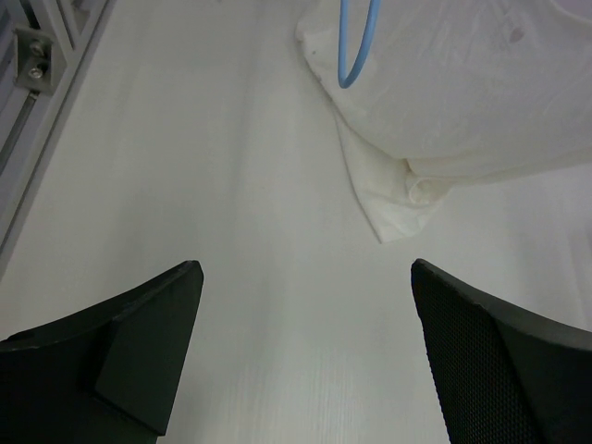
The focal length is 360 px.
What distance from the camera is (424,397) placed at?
0.411m

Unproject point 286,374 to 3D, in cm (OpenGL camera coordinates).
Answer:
(-1.5, -15.7, -37.3)

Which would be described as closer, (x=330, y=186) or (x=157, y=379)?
(x=157, y=379)

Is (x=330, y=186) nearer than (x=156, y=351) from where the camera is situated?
No

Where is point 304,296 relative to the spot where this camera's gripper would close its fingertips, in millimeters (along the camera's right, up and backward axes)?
(4, -64, -260)

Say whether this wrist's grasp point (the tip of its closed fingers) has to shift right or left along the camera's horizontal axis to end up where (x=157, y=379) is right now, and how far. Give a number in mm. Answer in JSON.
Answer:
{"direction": "left", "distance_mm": 44}

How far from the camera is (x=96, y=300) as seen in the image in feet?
1.124

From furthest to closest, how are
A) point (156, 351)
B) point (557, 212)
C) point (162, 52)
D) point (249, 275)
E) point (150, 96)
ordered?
point (557, 212) → point (162, 52) → point (150, 96) → point (249, 275) → point (156, 351)

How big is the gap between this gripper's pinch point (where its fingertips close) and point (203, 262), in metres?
0.261

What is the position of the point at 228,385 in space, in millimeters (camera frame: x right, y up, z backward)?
(-71, -159, -352)

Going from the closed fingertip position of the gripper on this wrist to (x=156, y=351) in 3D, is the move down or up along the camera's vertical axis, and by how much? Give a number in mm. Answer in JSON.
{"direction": "down", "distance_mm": 19}

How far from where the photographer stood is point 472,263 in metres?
0.502

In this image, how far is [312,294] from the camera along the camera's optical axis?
1.353 feet

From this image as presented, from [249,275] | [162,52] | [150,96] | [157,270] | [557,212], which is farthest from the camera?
[557,212]

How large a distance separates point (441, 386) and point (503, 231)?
1.650 feet

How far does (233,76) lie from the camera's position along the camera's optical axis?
48.9cm

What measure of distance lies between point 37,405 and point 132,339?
3.1 centimetres

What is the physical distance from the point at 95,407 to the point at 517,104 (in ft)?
1.142

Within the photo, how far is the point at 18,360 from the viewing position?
57mm

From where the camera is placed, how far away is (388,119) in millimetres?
444

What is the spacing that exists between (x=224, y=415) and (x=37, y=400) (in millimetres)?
320

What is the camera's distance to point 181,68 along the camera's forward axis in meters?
0.467

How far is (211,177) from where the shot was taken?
42.5 centimetres

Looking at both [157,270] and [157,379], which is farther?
[157,270]

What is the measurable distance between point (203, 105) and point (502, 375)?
0.452 m

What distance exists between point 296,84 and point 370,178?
0.175 m

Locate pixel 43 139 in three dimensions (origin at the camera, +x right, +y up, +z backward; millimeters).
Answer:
(-254, 82, -351)
